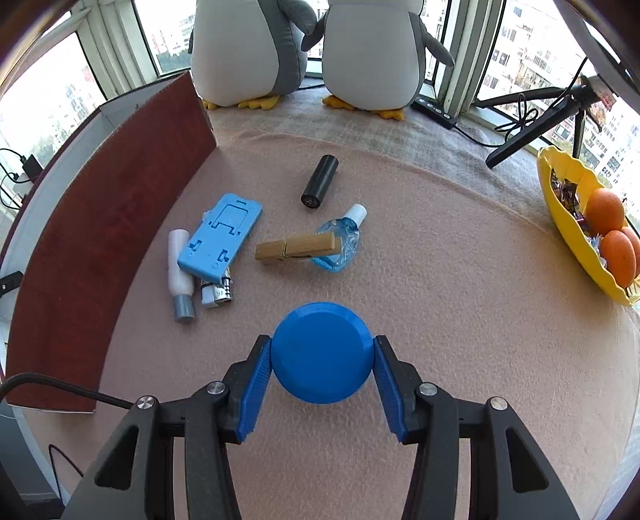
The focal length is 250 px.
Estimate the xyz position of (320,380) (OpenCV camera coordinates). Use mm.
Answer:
(0, 47, 106)

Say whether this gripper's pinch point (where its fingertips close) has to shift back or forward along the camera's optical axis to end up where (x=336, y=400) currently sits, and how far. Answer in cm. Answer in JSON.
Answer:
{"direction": "back", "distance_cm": 2.4}

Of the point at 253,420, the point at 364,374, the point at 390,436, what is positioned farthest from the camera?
the point at 390,436

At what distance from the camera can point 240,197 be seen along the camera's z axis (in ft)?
0.625

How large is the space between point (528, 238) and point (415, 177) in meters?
0.133

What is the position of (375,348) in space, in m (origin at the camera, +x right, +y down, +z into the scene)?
(0.026, 0.034, 0.111)

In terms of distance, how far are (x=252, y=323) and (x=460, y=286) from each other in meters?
0.153

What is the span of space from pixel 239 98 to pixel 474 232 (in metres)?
0.330

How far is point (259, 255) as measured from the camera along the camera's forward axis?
16.5 centimetres

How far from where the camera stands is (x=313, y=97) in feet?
0.908

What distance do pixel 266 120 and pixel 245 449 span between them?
33.1 centimetres

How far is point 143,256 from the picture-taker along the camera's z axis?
0.181 metres

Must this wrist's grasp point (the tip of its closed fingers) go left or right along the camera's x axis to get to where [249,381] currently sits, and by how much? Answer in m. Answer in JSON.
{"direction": "left", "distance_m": 0.027}

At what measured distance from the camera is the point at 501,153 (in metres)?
0.202

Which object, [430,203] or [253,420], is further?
[430,203]

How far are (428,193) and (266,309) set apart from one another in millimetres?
171

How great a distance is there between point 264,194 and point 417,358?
0.578 ft

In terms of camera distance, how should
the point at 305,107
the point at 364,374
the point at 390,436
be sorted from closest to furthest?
the point at 364,374
the point at 390,436
the point at 305,107

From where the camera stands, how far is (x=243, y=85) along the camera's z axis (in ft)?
0.784

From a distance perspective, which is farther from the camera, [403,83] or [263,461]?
[403,83]

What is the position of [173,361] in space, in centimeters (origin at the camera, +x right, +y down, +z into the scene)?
(-10.7, 6.1, 14.8)

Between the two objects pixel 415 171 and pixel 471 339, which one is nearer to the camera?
pixel 471 339

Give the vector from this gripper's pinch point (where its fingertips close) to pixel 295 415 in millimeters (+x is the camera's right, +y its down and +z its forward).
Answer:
(-17, 49, 6)

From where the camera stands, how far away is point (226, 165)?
0.220 m

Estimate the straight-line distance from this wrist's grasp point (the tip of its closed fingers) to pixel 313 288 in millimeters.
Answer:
49

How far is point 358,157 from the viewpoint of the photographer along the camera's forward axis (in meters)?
0.217

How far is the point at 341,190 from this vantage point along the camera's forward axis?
201mm
